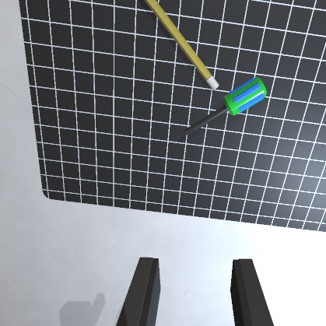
**Does the pencil lie on the left-hand or right-hand side of the gripper?**
Left

**Gripper needs to go left or right to reach the screwdriver?**
Right

**In the tool frame, what's the up-or-down component of the offset to the screwdriver from the tool axis?**
Up 33 millimeters

**Along the approach axis only, how far from the fingertips to the screwdriver?**
217 millimeters

**If the end effector travels 100 millimeters straight along where it's pointed, does it stop short of the pencil?**
Yes

